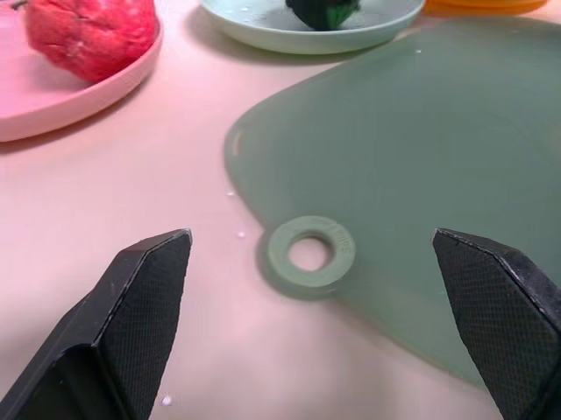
**Checking: how far is the surface at [95, 79] from my camera right now, in centimetres? Just the number.**
22.4

**which one is more distant the surface at [309, 344] or the surface at [249, 174]**
surface at [249, 174]

**How much more distant from the viewpoint is the surface at [139, 67] than the surface at [528, 283], in centimetres? Just the number.**
15.7

**depth of the surface at [15, 153]
I need it in centimetres. Just the number.**
19.4

**What distance separates the surface at [166, 193] from the camera, in centimetres? Just the number.**
16.9

**Roughly how far is the surface at [249, 174] from the surface at [166, 193] in the actual scene, in centimetres? Just the number.**
4.1

